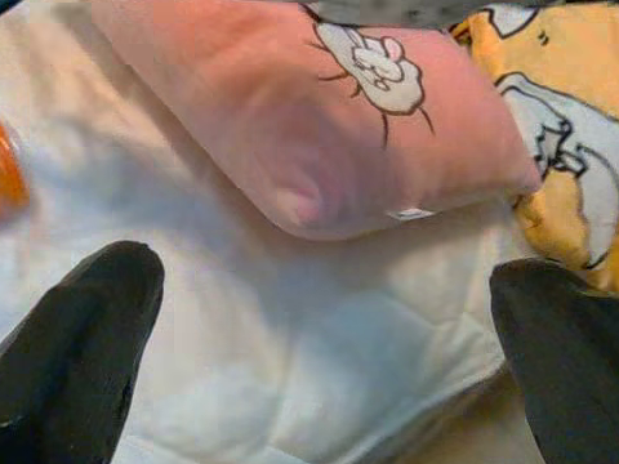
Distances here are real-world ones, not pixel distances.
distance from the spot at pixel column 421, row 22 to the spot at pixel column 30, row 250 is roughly 25.4 cm
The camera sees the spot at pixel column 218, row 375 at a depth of 31.2 cm.
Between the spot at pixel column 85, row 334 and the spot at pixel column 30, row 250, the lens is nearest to the spot at pixel column 85, row 334.
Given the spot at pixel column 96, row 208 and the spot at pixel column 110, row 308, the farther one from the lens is the spot at pixel column 96, row 208.
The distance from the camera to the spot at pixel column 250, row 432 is 31.6 cm.
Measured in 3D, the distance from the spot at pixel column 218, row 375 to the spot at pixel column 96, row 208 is 13.2 cm.
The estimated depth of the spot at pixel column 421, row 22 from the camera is 16.0 cm.
